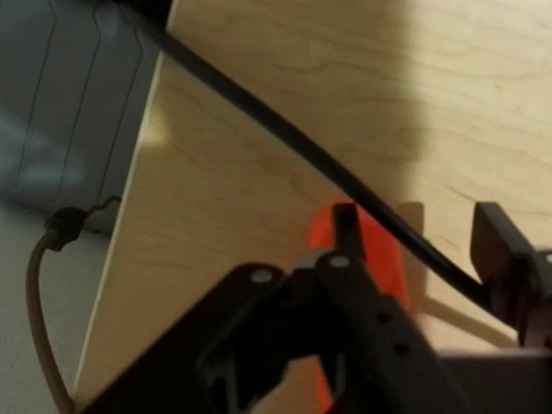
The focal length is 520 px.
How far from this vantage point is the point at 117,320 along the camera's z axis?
0.749 feet

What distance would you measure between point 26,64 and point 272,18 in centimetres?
66.2

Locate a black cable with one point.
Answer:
[308,143]

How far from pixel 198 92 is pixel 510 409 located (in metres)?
0.145

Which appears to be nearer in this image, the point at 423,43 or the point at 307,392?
the point at 423,43

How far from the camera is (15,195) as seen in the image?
81.5 cm

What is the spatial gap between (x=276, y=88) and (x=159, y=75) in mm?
41

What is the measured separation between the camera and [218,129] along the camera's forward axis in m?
0.194

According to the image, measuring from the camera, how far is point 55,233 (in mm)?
377

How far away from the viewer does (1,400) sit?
698 mm

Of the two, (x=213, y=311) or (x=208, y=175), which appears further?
(x=208, y=175)

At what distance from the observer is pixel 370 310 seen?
0.326 ft

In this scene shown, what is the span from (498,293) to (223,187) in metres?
0.106

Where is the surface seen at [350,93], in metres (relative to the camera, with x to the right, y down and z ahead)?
(0.027, -0.041, 0.185)

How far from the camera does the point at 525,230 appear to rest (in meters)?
0.199

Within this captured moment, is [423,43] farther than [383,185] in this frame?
No

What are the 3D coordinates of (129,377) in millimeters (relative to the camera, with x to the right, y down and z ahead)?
(-24, 29, 92)

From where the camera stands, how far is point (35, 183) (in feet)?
2.621
